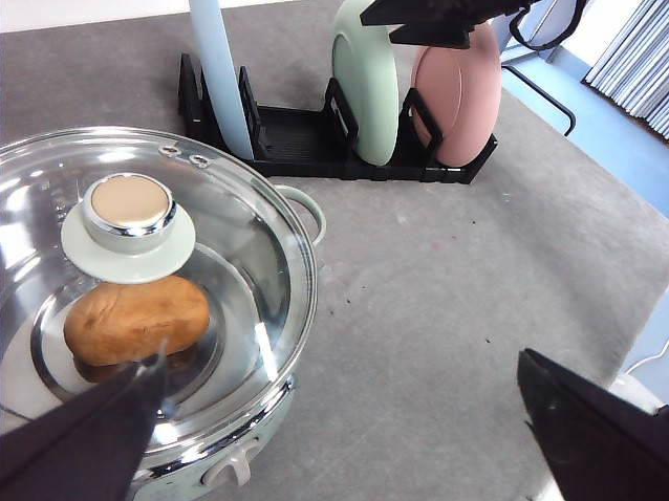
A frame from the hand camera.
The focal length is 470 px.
Q: Would the spot at pixel column 132, row 166 be more than 60 cm from the camera in this shot?
A: nope
Q: Taking depth into account, what's the distance between the spot at pixel column 132, row 166 and the spot at pixel column 211, row 218, in cm? Roughly is fine.
A: 7
Q: Find the depth of the spot at pixel column 141, row 308. I need it in cm. Roughly is fine.
A: 33
Q: whether the spot at pixel column 281, row 221 is farther from the viewer than the spot at pixel column 392, row 64
A: nope
Q: Say the depth of the spot at pixel column 191, row 94. I need it in cm. Roughly is fine.
A: 55
Q: need distance the spot at pixel column 281, row 221 to the spot at pixel column 141, row 308
I need it in cm. Roughly is fine.
A: 12
